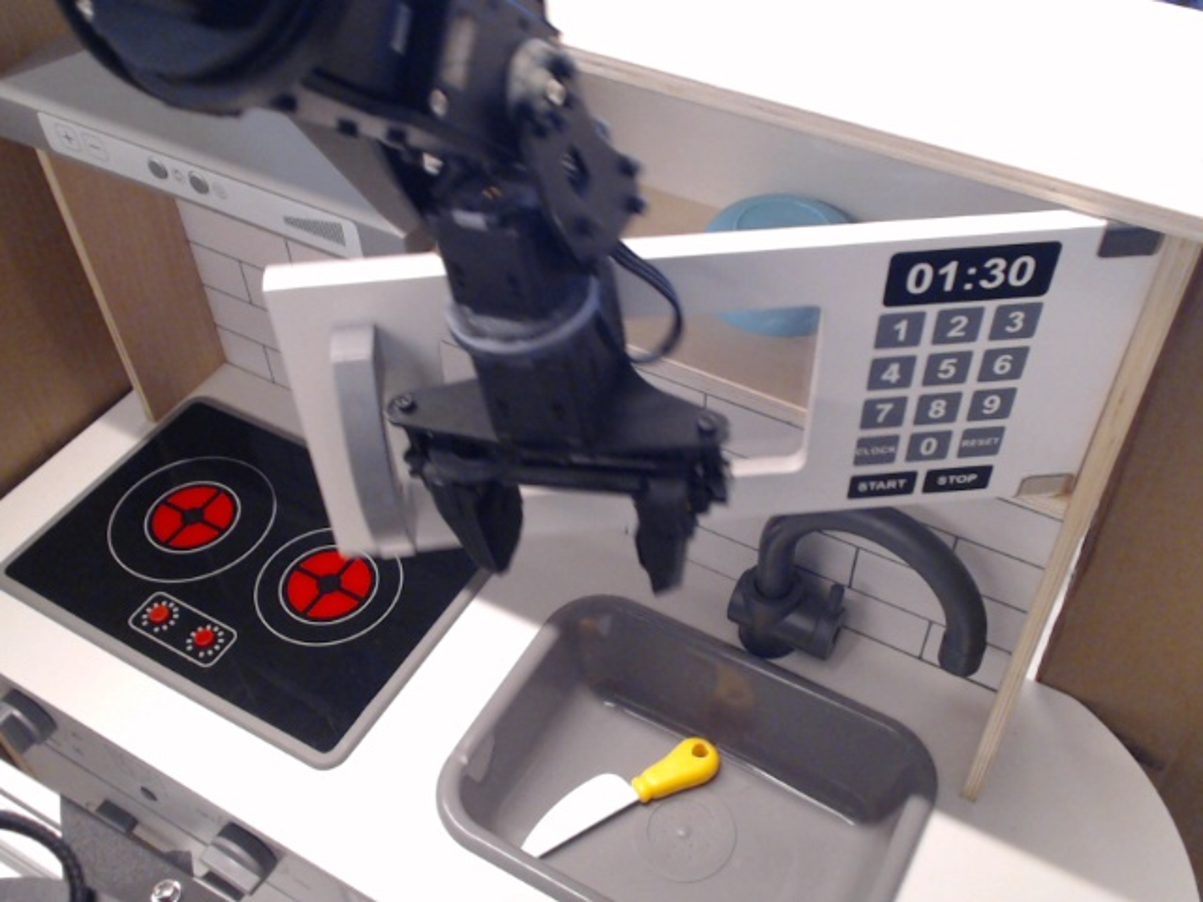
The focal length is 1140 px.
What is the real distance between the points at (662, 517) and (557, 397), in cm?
4.9
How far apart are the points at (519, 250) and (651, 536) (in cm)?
10.4
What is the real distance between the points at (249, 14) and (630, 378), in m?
0.182
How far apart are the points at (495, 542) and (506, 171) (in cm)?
13.6
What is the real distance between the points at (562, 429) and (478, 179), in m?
0.074
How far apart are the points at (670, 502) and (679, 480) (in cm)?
0.7
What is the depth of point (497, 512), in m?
0.369
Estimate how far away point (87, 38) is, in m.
0.178
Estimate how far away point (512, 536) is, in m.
0.384
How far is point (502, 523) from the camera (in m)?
0.374
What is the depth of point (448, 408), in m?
0.338
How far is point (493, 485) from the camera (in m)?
0.367
